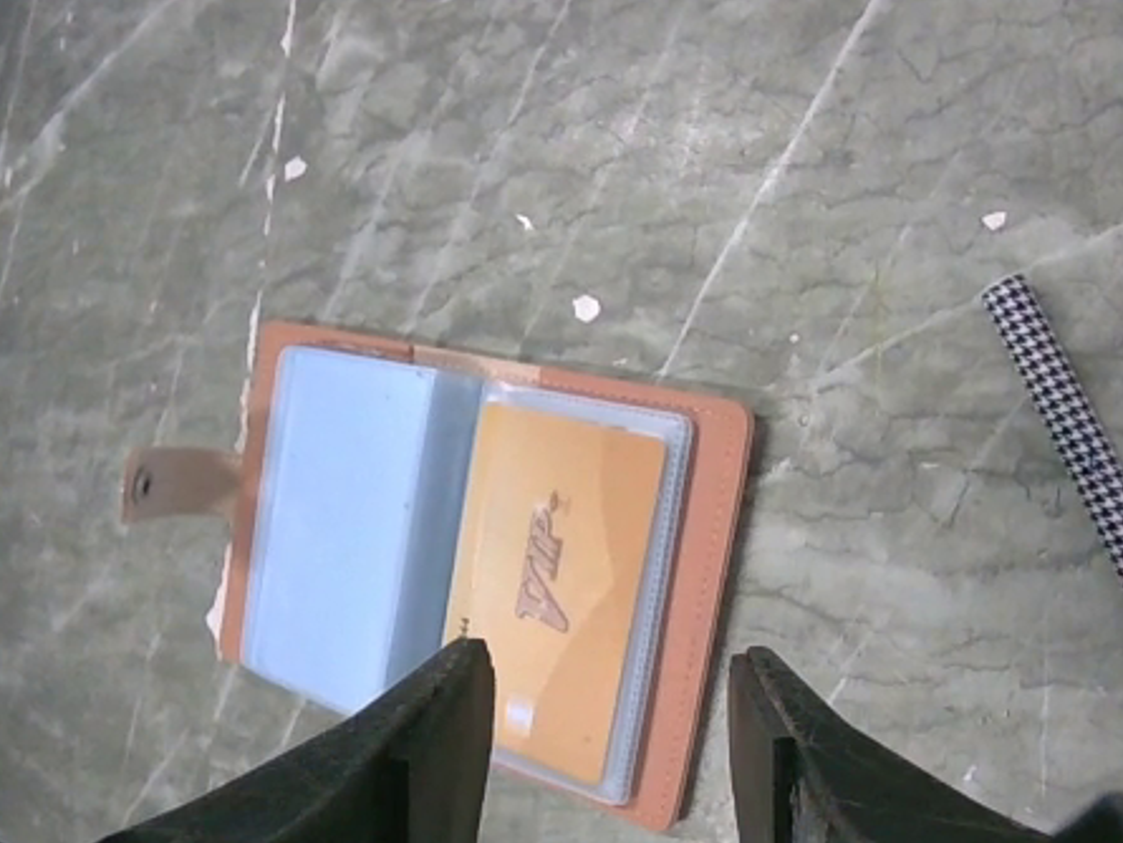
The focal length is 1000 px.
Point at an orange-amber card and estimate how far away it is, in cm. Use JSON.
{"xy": [564, 490], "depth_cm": 24.0}
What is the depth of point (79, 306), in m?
0.340
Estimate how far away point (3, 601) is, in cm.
36.7
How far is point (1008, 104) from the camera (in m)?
0.201
